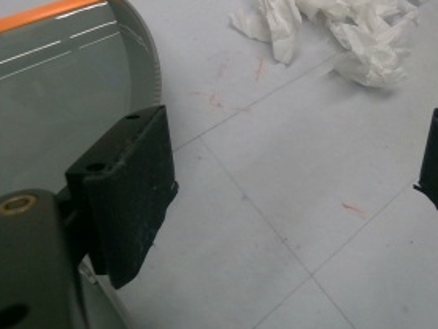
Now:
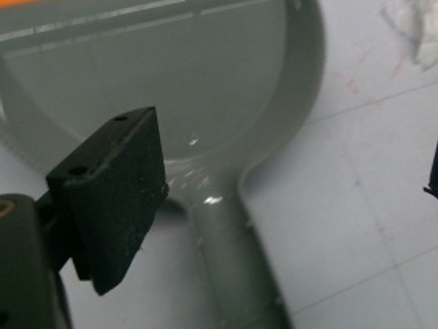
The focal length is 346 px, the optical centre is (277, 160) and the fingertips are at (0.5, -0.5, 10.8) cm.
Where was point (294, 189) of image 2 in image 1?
[173, 226]
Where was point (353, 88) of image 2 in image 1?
[216, 103]
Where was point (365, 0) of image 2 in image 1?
[211, 18]
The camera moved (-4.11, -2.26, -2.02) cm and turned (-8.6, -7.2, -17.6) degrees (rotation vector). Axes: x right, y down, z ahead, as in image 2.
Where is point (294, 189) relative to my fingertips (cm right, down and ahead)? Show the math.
In image 1: (173, 226)
Lens distortion: small
With the camera's turn undone = (173, 226) rotated by (8.6, 7.2, 17.6) degrees = (213, 146)
Disparity in x = 213 - 294 = -81 px
Pixels from centre = 213 - 277 = -64 px
Depth = (focal length * move right - pixels from centre * move ahead) / disparity = (346 * (-4.11) - (-64) * (-2.02)) / (-81) = (-1422.06 - 129.28) / (-81) = -1551.34 / (-81) = 19.2 cm
Right of the camera = (x - centre x) * depth / focal length = (294 - 277) * 19.2 / 346 = 0.9 cm
Down from the camera = (y - centre y) * depth / focal length = (189 - 160) * 19.2 / 346 = 1.6 cm
From the fingertips = (right, down, depth) - fingertips = (0.9, 1.6, 19.2) - (0.5, -0.5, 10.8) = (0.4, 2.1, 8.4) cm
If I closed now, would that point be between the fingertips? no
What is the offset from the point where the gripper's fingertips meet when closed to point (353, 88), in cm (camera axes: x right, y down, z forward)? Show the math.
In image 1: (216, 103)
Lens distortion: small
With the camera's turn undone = (216, 103) rotated by (8.6, 7.2, 17.6) degrees = (287, 40)
Disparity in x = 287 - 353 = -66 px
Pixels from centre = 287 - 277 = 10 px
Depth = (focal length * move right - pixels from centre * move ahead) / disparity = (346 * (-4.11) - 10 * (-2.02)) / (-66) = (-1422.06 - (-20.2)) / (-66) = -1401.86 / (-66) = 21.2 cm
Right of the camera = (x - centre x) * depth / focal length = (353 - 277) * 21.2 / 346 = 4.7 cm
Down from the camera = (y - centre y) * depth / focal length = (88 - 160) * 21.2 / 346 = -4.4 cm
From the fingertips = (right, down, depth) - fingertips = (4.7, -4.4, 21.2) - (0.5, -0.5, 10.8) = (4.2, -3.9, 10.4) cm
If I closed now, would that point be between the fingertips? no
